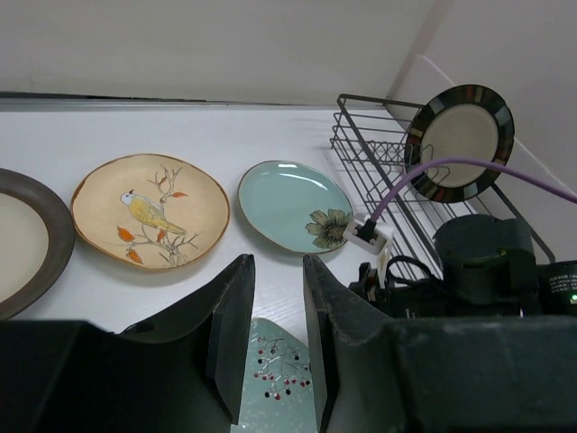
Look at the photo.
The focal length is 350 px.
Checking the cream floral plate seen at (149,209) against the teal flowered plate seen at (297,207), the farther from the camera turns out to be the teal flowered plate.
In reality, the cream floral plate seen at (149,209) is 19 centimetres wide.
